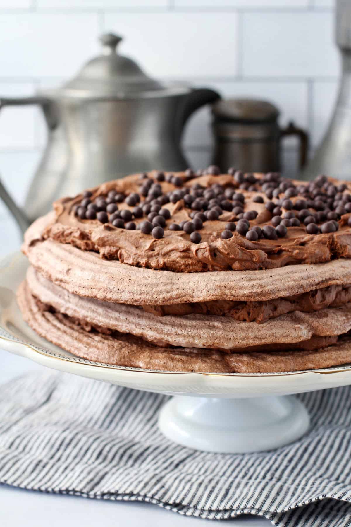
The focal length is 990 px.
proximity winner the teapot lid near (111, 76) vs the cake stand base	The cake stand base
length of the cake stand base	105 mm
